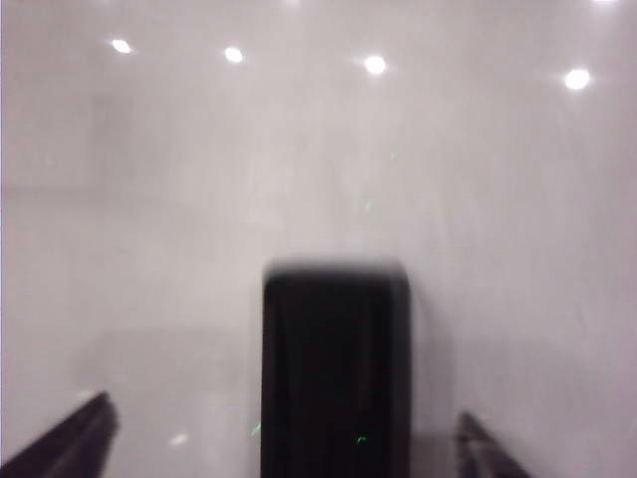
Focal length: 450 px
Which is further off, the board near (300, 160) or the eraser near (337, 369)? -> board
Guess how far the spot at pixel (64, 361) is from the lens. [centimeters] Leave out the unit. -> 27.0
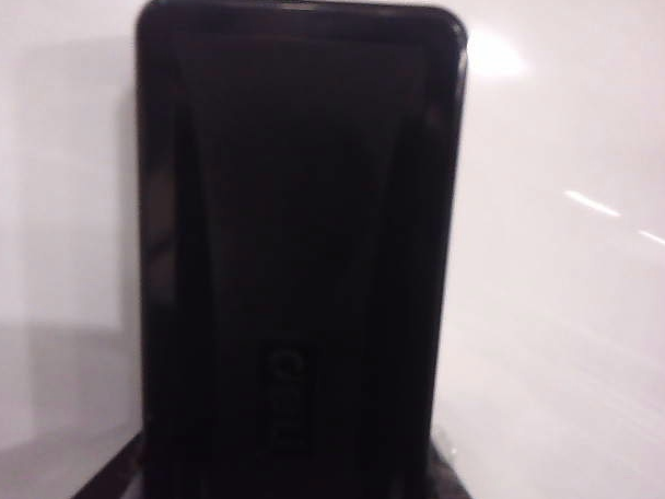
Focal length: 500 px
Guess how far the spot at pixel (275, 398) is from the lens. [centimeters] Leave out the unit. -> 9.5
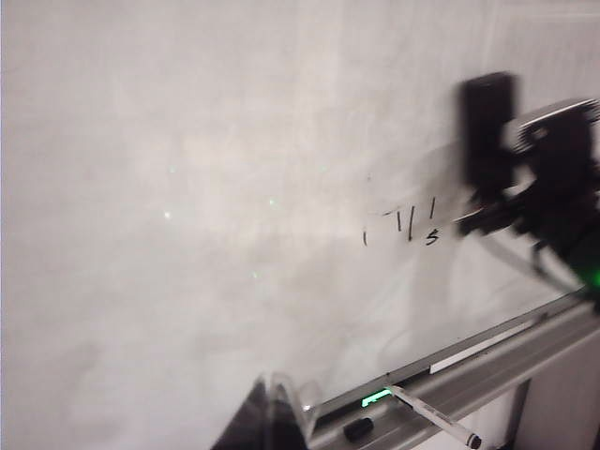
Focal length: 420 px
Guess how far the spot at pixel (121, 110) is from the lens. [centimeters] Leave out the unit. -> 27.5
